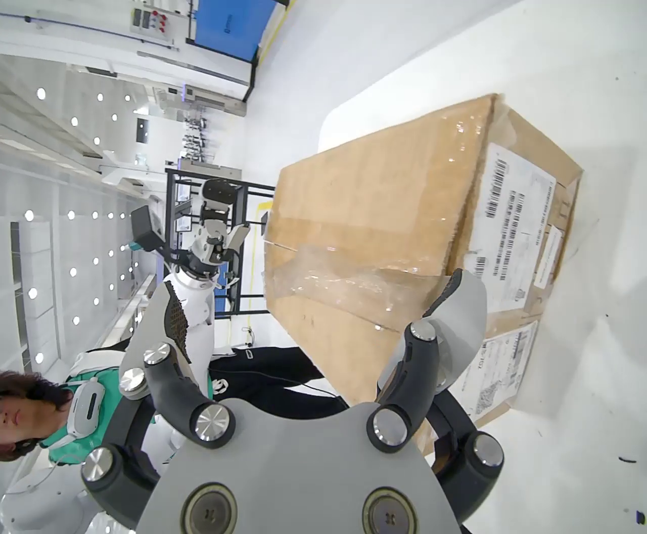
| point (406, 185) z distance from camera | 16.9 cm |
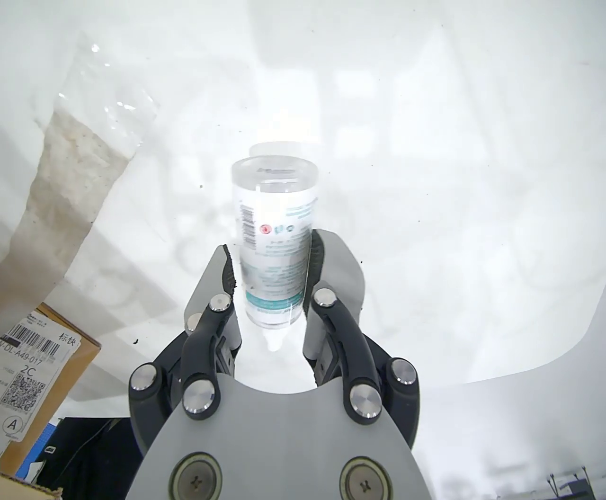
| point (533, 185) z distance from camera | 11.0 cm |
